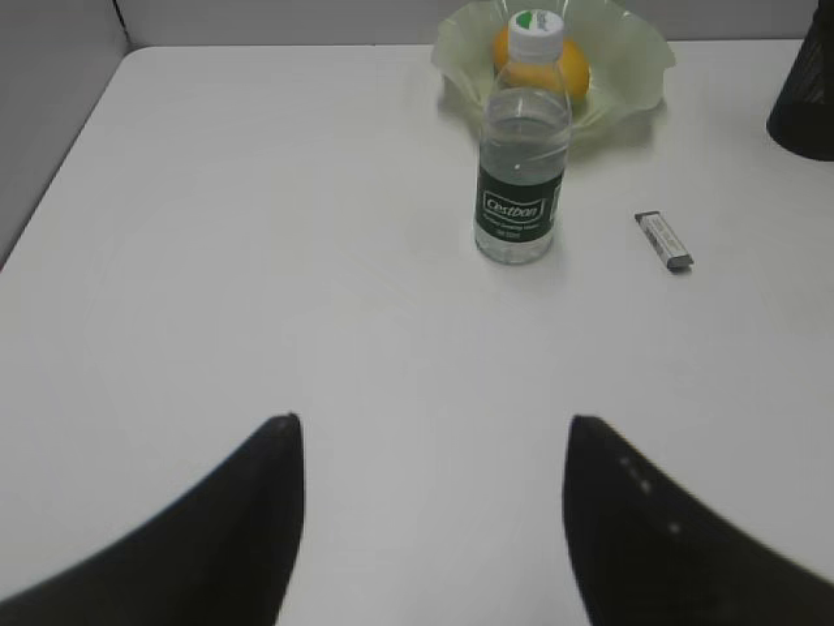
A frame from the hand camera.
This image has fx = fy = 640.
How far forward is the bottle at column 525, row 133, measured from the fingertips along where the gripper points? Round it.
approximately 30 centimeters
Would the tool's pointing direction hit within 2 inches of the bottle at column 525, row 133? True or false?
false
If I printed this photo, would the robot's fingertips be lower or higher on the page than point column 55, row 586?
higher
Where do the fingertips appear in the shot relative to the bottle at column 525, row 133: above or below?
below
